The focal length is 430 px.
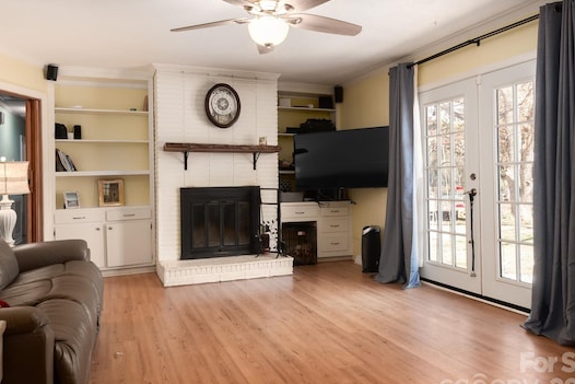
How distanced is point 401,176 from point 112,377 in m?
3.39

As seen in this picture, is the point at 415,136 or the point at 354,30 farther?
the point at 415,136

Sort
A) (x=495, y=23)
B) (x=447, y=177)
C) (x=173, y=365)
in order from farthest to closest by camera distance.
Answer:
(x=447, y=177) → (x=495, y=23) → (x=173, y=365)

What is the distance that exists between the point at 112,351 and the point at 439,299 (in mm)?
2902

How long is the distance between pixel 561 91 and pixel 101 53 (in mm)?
4266

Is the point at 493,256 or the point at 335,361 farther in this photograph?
the point at 493,256

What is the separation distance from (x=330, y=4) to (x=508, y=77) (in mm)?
1644

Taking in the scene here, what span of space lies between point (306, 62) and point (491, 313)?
3.31 m

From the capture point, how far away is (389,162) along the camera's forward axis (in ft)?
16.0

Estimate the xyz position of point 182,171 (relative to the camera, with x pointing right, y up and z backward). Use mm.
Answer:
(-1302, 258, -5240)

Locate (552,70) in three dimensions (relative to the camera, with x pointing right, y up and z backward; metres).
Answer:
(1.92, 0.88, -3.09)

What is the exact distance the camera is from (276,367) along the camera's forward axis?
8.69 ft

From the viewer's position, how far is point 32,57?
4.62 meters

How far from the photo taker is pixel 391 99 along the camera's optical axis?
487cm

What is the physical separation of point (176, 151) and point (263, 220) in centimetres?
142

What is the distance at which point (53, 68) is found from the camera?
192 inches

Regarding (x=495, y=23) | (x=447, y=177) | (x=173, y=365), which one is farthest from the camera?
(x=447, y=177)

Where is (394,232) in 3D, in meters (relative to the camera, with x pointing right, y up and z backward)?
(1.20, -0.46, -4.85)

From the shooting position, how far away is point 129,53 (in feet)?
14.9

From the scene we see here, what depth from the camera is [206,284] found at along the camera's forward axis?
4.75 meters

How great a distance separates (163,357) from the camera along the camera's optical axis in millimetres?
2814

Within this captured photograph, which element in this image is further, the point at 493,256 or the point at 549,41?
the point at 493,256

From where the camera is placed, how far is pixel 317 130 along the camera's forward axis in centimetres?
607
